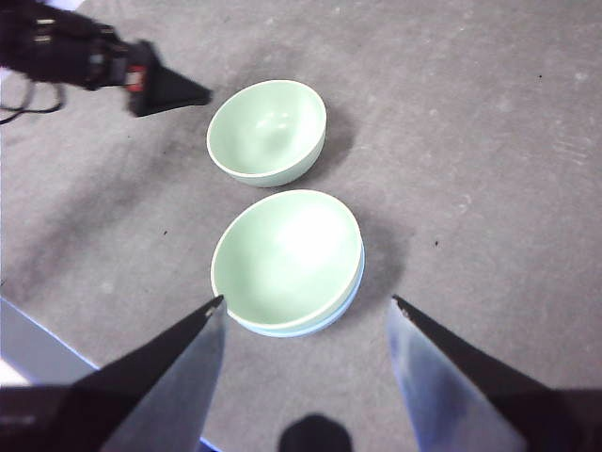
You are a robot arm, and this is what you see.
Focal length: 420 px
Question: In this wrist-cam shot, is the bowl at [266, 134] right of the fingers? Yes or no?
Answer: no

Question: How far forward, along the gripper's axis, is the bowl at [266, 134] from the tips of the jaws? (Unit: millimeters)
Answer: 415 mm

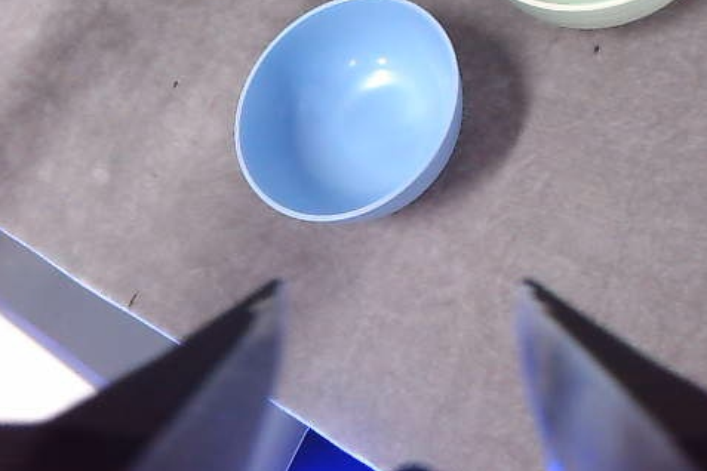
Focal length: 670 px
Question: In this wrist-cam shot, is the blue bowl at [350, 102] right of the fingers? Yes or no?
Answer: no

Question: How far forward, along the gripper's axis, is the blue bowl at [350, 102] from the tips of the jaws? (Unit: millimeters)
Answer: 305 mm

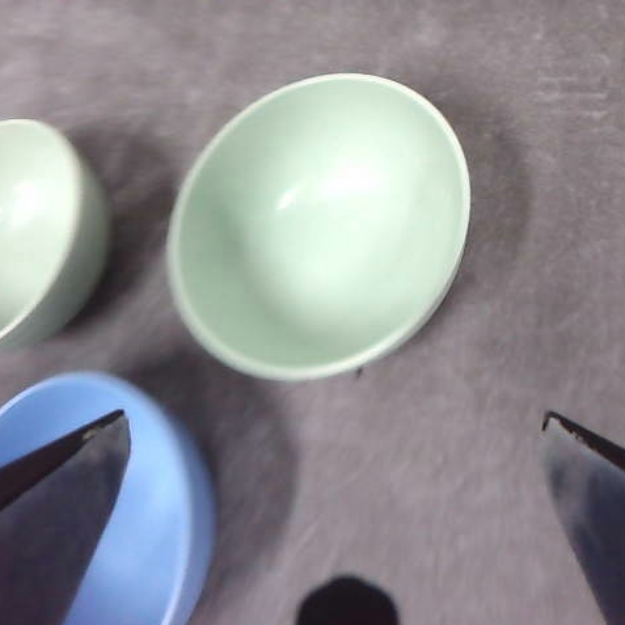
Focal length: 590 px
Question: In this wrist-cam shot, is the blue bowl at [148, 569] right of the fingers? Yes or no?
Answer: no

Question: How far forward, along the gripper's axis, is the blue bowl at [148, 569] from the tips of the jaws? (Unit: millimeters)
Answer: 120 mm

